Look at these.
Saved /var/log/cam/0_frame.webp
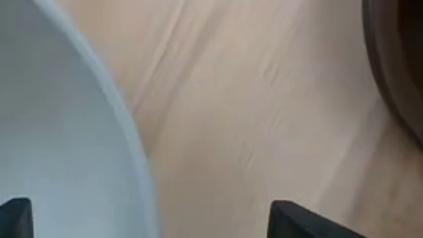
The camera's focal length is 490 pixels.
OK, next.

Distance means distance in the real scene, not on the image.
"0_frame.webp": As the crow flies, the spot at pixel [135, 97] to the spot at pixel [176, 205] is 0.042 m.
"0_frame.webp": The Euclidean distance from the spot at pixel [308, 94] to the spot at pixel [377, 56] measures 0.027 m.
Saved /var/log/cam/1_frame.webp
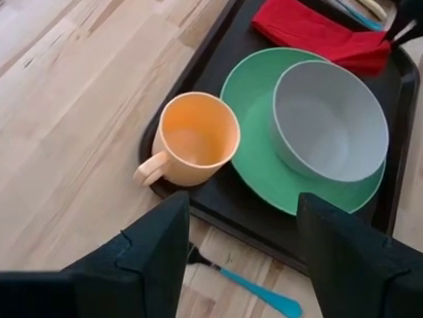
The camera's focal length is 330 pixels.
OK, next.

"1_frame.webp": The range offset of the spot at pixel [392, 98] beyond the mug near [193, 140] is 0.145 m.
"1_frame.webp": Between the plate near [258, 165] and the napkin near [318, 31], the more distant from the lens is the napkin.
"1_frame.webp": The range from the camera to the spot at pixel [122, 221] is 0.382 m.
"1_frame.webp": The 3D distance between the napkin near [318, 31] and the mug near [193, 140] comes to 0.319 m.
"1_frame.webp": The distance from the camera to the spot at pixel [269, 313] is 0.391 m.
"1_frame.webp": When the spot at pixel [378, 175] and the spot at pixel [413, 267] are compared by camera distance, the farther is the spot at pixel [378, 175].
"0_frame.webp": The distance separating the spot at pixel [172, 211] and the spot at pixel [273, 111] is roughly 0.052 m.
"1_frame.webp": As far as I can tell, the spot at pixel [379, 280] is 0.061 m from the camera.
